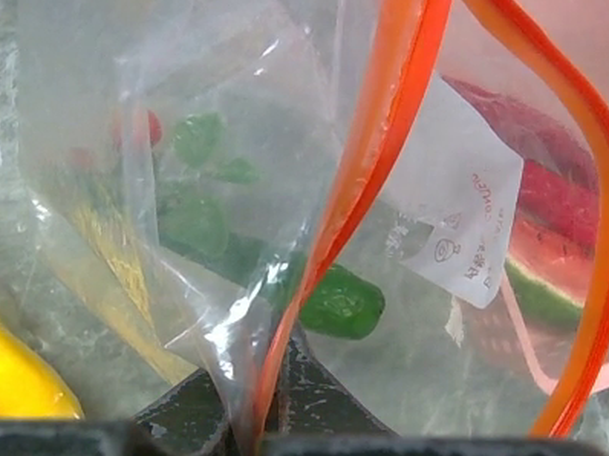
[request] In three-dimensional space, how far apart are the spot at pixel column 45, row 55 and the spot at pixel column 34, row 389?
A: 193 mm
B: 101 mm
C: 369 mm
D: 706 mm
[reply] A: 193 mm
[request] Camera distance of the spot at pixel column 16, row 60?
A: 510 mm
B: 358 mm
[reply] B: 358 mm
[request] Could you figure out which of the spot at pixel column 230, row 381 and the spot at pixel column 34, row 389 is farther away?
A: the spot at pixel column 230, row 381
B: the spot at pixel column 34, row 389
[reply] B: the spot at pixel column 34, row 389
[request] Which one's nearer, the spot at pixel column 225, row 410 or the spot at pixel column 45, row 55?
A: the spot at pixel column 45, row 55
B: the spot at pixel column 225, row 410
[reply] B: the spot at pixel column 225, row 410
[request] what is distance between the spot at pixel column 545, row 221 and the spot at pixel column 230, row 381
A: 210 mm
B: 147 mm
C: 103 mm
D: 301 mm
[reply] D: 301 mm
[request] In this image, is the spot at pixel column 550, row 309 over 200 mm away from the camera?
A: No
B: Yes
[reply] B: Yes
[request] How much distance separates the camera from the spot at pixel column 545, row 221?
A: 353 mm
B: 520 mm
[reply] A: 353 mm
